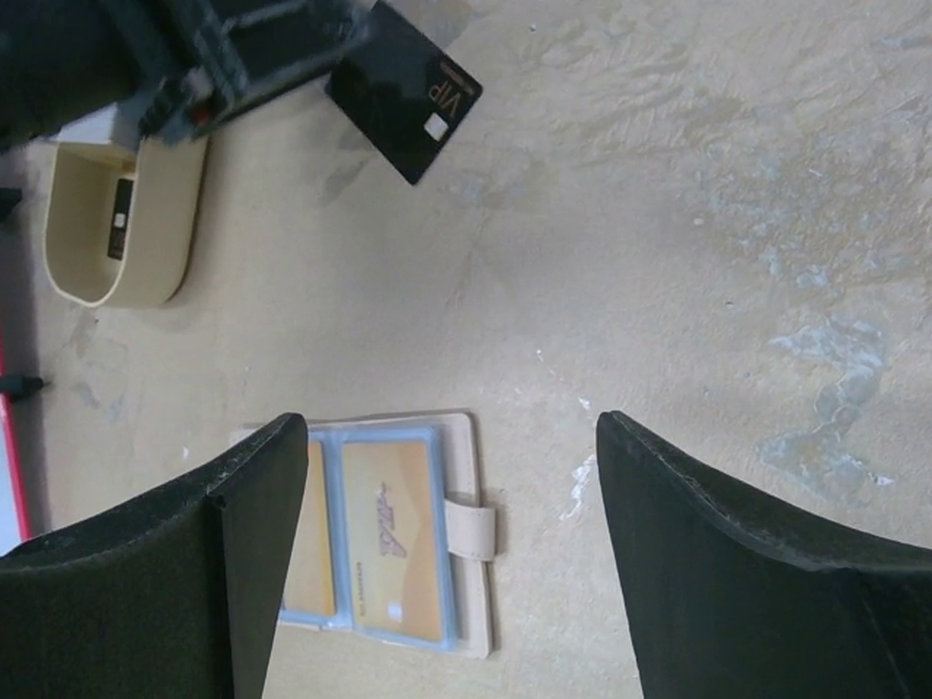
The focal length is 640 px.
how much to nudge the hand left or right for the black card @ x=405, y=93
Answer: left 0.023 m
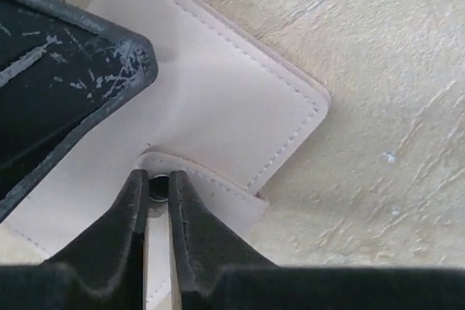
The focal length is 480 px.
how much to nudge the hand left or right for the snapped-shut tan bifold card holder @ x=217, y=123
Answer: right 0.019 m
